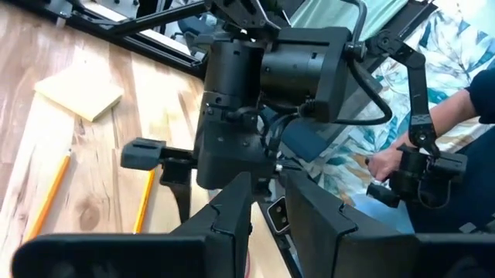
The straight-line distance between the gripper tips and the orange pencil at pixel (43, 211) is 23.5 centimetres.
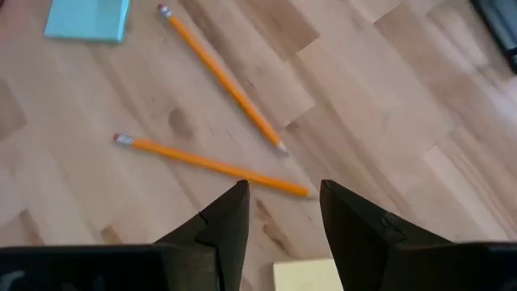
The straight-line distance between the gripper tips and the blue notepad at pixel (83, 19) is 27.4 centimetres.
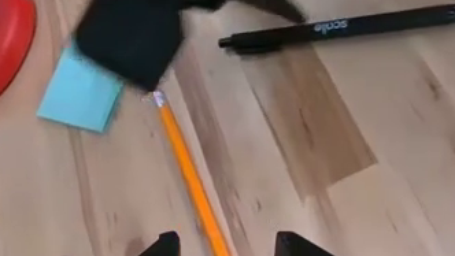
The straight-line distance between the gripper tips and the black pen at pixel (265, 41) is 20.0 centimetres.
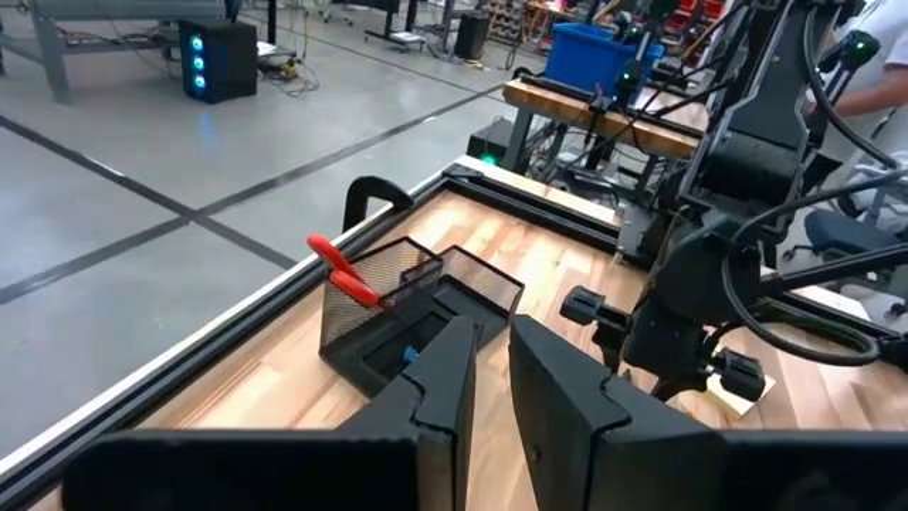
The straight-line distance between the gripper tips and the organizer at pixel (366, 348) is 35.7 centimetres.
